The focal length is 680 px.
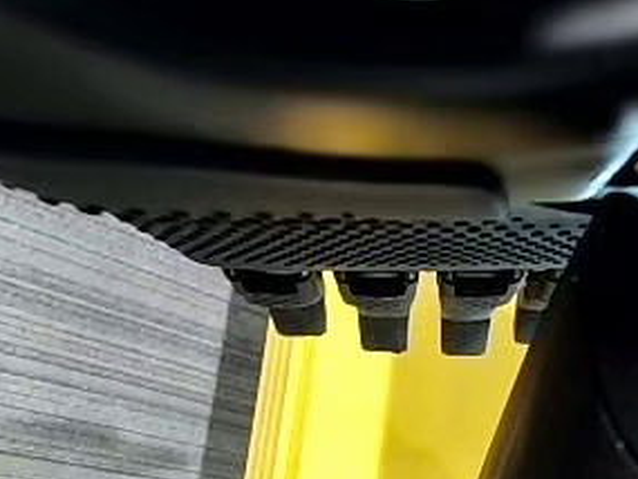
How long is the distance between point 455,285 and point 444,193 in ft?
0.243

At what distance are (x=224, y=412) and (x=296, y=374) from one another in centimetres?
19.7

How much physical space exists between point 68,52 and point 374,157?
24 millimetres

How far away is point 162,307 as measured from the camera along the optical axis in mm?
710

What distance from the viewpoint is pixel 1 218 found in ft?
2.155

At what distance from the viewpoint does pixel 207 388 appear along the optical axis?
2.318 feet

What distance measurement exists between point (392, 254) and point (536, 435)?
35 mm

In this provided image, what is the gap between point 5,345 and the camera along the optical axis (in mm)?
623

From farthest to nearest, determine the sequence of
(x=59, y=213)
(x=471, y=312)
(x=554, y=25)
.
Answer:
(x=59, y=213) > (x=471, y=312) > (x=554, y=25)

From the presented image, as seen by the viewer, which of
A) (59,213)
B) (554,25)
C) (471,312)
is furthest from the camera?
(59,213)

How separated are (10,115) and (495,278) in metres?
0.090

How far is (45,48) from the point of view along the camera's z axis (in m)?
0.057

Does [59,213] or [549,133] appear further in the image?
[59,213]

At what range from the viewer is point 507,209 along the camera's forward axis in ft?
0.232

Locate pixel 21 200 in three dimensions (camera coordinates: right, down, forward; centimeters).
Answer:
(-25.3, -2.7, 67.0)

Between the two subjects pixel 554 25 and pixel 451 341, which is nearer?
pixel 554 25

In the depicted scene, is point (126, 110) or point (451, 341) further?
point (451, 341)

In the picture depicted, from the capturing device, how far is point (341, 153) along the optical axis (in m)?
0.064

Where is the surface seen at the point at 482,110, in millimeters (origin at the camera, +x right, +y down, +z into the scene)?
(13, -10, 57)

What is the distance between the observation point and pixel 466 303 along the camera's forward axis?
0.145 meters

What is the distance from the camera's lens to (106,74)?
0.190 feet

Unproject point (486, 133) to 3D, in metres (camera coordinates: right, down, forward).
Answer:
(0.014, -0.009, 0.060)

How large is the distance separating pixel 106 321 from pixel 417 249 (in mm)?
620
